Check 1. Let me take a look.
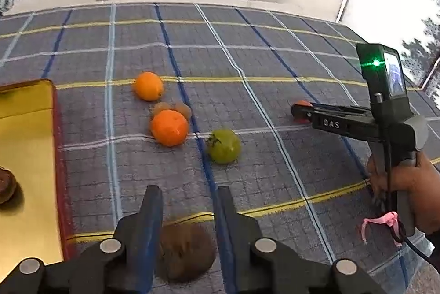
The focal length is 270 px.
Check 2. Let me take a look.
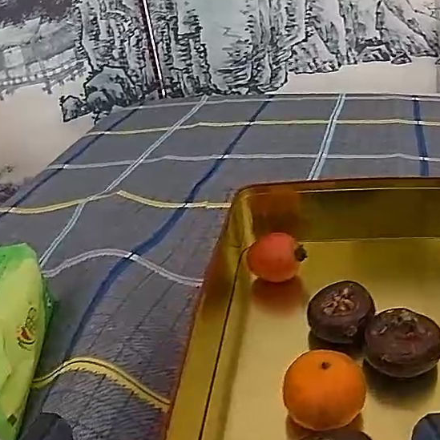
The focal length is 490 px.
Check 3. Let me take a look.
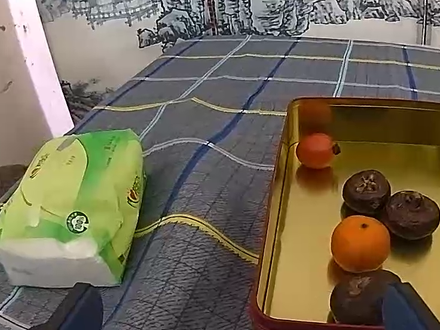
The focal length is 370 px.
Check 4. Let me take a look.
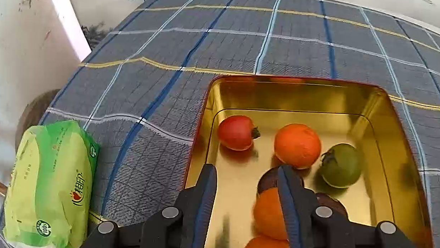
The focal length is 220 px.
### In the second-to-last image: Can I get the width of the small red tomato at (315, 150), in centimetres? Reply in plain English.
Maybe 3.4 centimetres.

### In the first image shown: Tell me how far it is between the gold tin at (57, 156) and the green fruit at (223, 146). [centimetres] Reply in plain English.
16.4 centimetres or so.

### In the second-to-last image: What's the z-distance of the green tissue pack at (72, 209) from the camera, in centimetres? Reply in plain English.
I'd say 23.4 centimetres.

